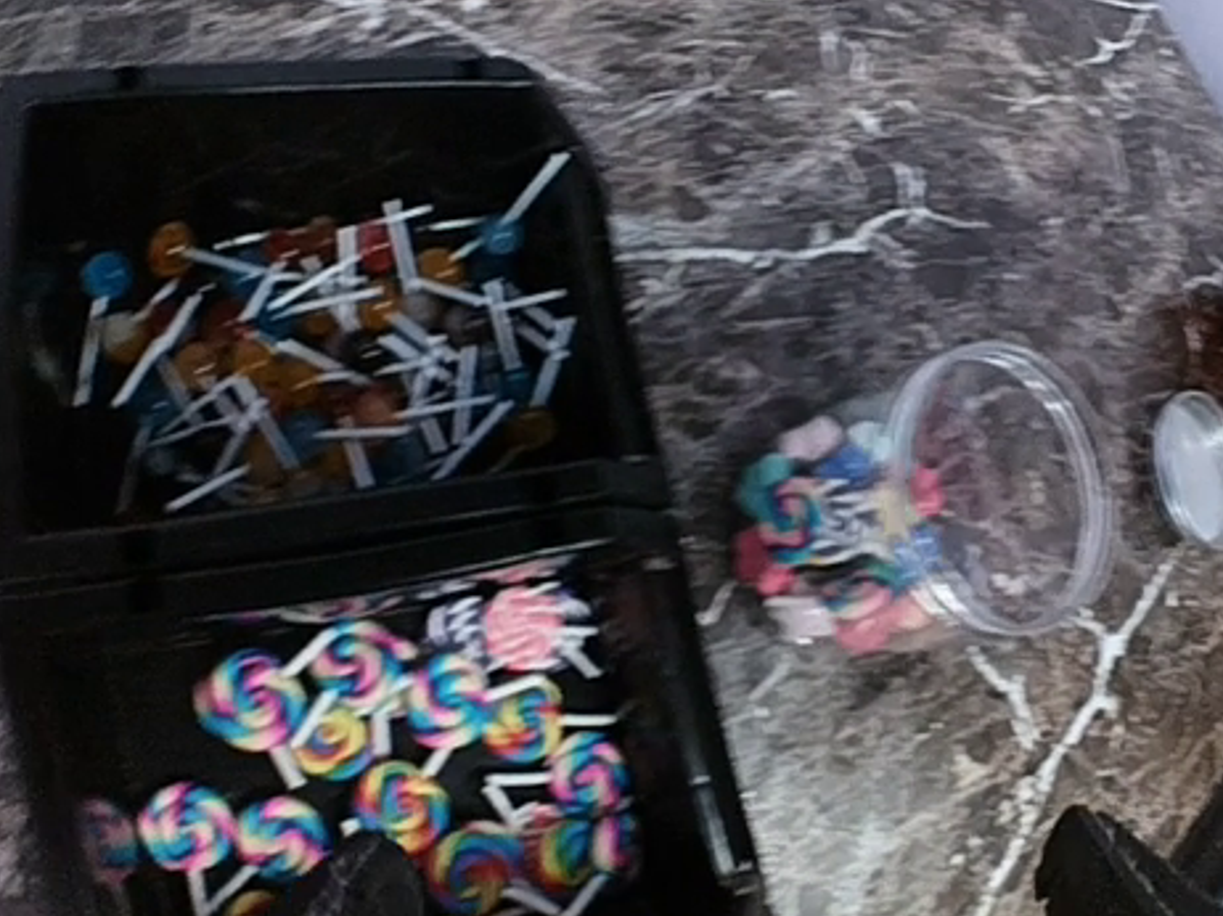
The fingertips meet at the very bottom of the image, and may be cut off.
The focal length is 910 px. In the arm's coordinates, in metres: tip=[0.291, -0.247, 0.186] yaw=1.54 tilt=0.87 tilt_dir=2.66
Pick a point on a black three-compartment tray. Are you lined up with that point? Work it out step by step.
Black three-compartment tray: pixel (120, 599)
Where the gripper would land if it went straight down: (452, 771)
Error right in the picture ~ -0.084 m
Error up in the picture ~ 0.033 m
Picture right, in the arm's axes = (cos(yaw), sin(yaw)) = (cos(1.54), sin(1.54)) = (0.031, 1.000)
Picture up, in the arm's axes = (-sin(yaw), cos(yaw)) = (-1.000, 0.031)
Move = error right * picture right + error up * picture up = -0.084 * (0.031, 1.000) + 0.033 * (-1.000, 0.031) = (-0.036, -0.083) m
Goal = tip + move = (0.291, -0.247) + (-0.036, -0.083) = (0.255, -0.330) m
Length of the move = sqrt((-0.036)**2 + (-0.083)**2) = 0.090 m
Lined up (within 0.02 m)? 0.090 >= 0.02, so no
